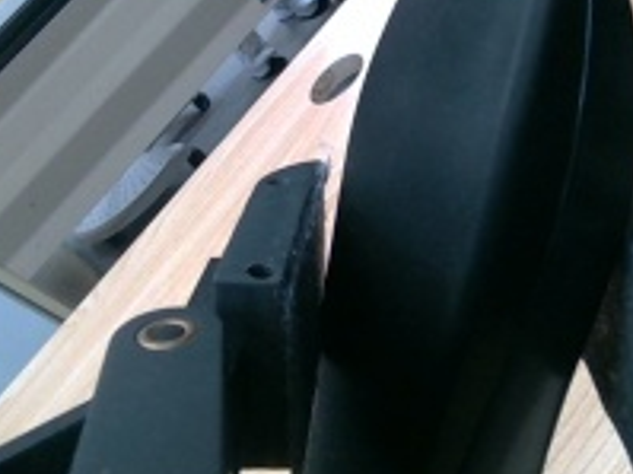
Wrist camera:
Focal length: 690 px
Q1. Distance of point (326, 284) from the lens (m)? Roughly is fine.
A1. 0.1

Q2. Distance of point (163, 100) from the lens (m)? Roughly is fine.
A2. 1.5

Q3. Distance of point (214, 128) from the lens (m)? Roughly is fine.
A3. 2.1

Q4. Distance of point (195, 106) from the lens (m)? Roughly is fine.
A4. 2.3

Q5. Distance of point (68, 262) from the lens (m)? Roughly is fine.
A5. 1.9

